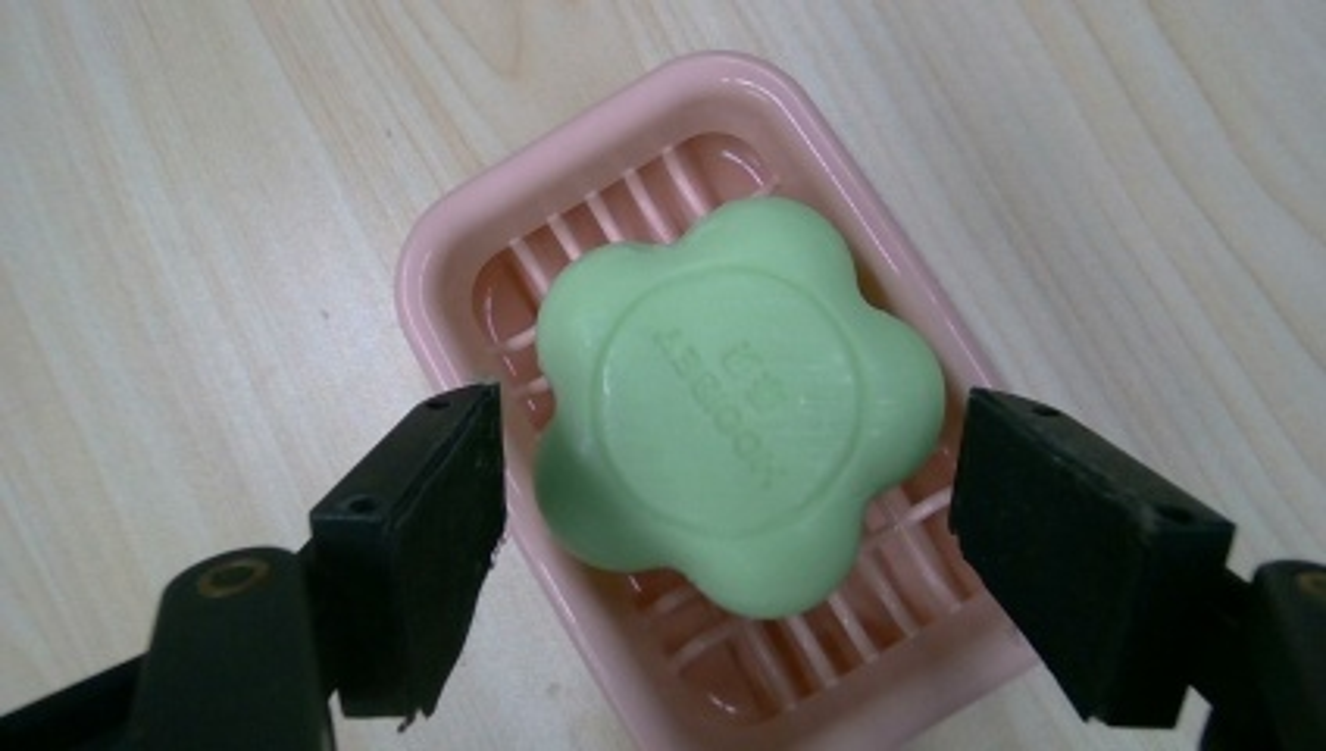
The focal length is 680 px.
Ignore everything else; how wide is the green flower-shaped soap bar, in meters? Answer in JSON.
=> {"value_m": 0.055}
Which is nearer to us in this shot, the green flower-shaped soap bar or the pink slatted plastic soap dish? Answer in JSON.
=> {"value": "green flower-shaped soap bar"}
